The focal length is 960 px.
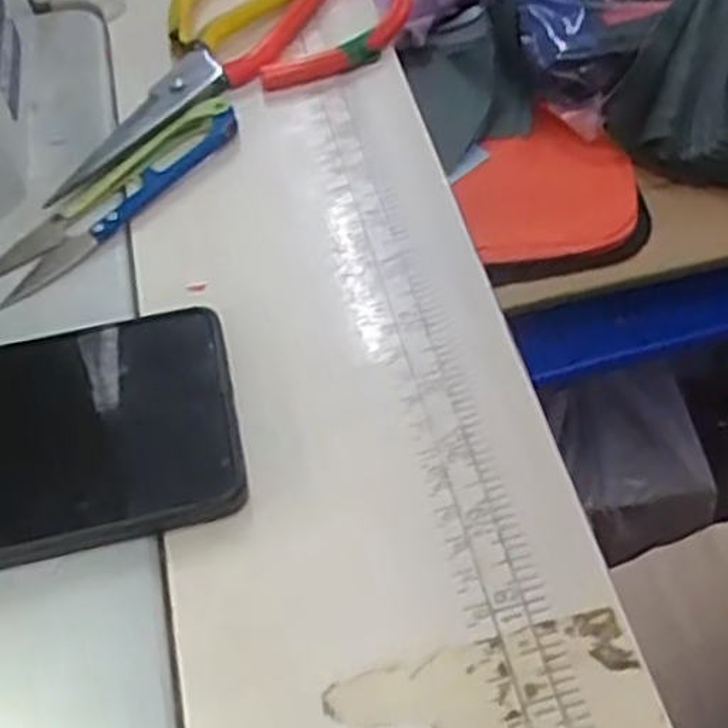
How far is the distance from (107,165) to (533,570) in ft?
0.75

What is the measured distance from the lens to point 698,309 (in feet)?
2.09

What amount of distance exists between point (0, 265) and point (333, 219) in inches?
4.87

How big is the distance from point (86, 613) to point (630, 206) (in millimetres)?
503

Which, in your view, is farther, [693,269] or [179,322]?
[693,269]

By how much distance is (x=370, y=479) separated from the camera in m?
0.30

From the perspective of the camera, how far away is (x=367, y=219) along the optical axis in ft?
1.19

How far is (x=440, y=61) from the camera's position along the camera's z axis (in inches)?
29.98

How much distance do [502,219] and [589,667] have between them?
44.4 cm

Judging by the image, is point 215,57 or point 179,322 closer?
point 179,322

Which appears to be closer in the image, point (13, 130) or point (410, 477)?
point (410, 477)

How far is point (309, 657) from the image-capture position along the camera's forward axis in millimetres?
265

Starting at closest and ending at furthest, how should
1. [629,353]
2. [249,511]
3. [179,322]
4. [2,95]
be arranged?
[249,511] < [179,322] < [2,95] < [629,353]

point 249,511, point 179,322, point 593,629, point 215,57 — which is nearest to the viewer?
point 593,629

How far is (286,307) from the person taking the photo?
0.34m

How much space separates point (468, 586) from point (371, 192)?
163mm

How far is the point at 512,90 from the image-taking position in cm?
72.4

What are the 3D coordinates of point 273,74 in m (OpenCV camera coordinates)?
(-0.039, -0.126, 0.414)

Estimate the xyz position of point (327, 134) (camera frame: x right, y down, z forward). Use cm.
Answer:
(-1.5, -9.5, 39.2)

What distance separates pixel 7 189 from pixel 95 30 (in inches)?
4.34

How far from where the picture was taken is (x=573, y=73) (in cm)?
71.0

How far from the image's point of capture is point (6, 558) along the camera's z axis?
0.28m

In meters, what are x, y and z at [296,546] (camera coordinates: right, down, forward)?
(-0.020, 0.054, 0.286)
